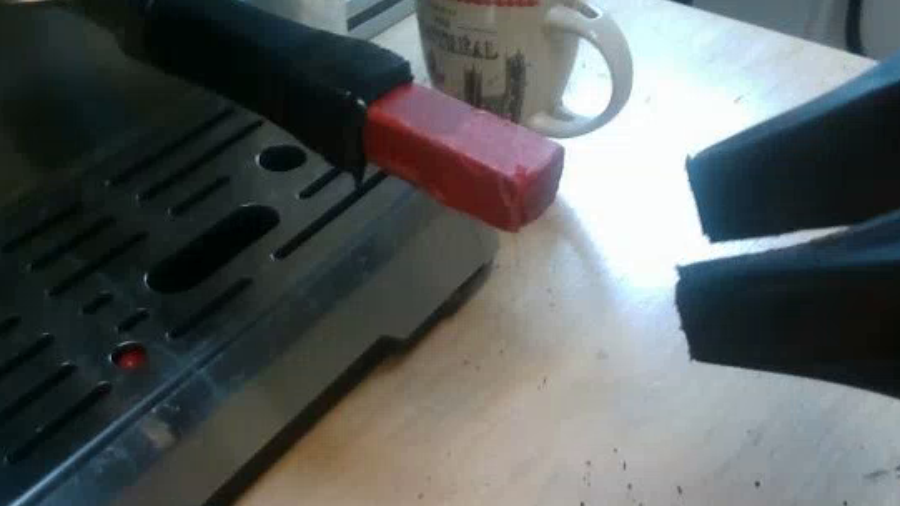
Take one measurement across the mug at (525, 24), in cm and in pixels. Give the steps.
Physical span ≈ 8.6 cm
Edges: (420, 31), (611, 19)
Span in the image = sqrt((611 - 420)^2 + (31 - 19)^2) = 191 px
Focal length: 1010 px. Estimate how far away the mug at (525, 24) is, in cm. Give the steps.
Distance from the camera = focal length * physical span / span in the image = 1010 * 8.6 / 191 = 45.5 cm
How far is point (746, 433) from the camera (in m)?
0.377
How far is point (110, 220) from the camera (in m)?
0.361
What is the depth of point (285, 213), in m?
0.364
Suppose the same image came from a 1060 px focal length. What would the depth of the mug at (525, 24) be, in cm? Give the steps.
Distance from the camera = focal length * physical span / span in the image = 1060 * 8.6 / 191 = 47.7 cm
